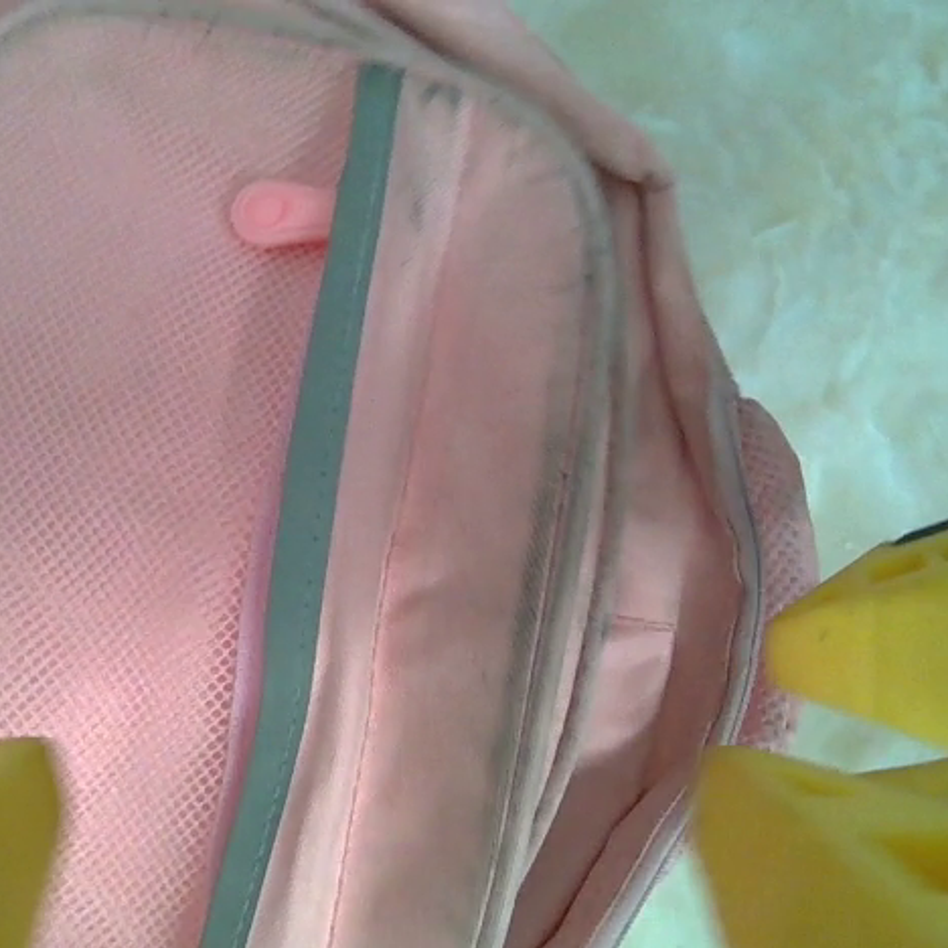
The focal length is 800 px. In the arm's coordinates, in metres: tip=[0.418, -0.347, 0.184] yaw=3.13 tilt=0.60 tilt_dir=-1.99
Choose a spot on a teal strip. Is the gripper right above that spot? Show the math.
Teal strip: pixel (288, 628)
Spot straight below the gripper: (269, 674)
Offset right in the image ~ 0.004 m
Offset up in the image ~ 0.011 m
Image right, in the arm's axes = (cos(yaw), sin(yaw)) = (cos(3.13), sin(3.13)) = (-1.000, 0.012)
Image up, in the arm's axes = (-sin(yaw), cos(yaw)) = (-0.012, -1.000)
Move = offset right * image right + offset up * image up = 0.004 * (-1.000, 0.012) + 0.011 * (-0.012, -1.000) = (-0.004, -0.011) m
New position = tip + move = (0.418, -0.347) + (-0.004, -0.011) = (0.414, -0.358) m
Length of the move = sqrt((-0.004)**2 + (-0.011)**2) = 0.012 m
Lined up (within 0.02 m)? 0.012 < 0.02, so yes
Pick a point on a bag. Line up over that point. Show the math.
Bag: pixel (296, 456)
Spot straight below the gripper: (269, 674)
Offset right in the image ~ 0.005 m
Offset up in the image ~ 0.051 m
Image right, in the arm's axes = (cos(yaw), sin(yaw)) = (cos(3.13), sin(3.13)) = (-1.000, 0.012)
Image up, in the arm's axes = (-sin(yaw), cos(yaw)) = (-0.012, -1.000)
Move = offset right * image right + offset up * image up = 0.005 * (-1.000, 0.012) + 0.051 * (-0.012, -1.000) = (-0.006, -0.051) m
New position = tip + move = (0.418, -0.347) + (-0.006, -0.051) = (0.412, -0.398) m
Length of the move = sqrt((-0.006)**2 + (-0.051)**2) = 0.051 m
Already lined up (within 0.02 m)? 0.051 >= 0.02, so no
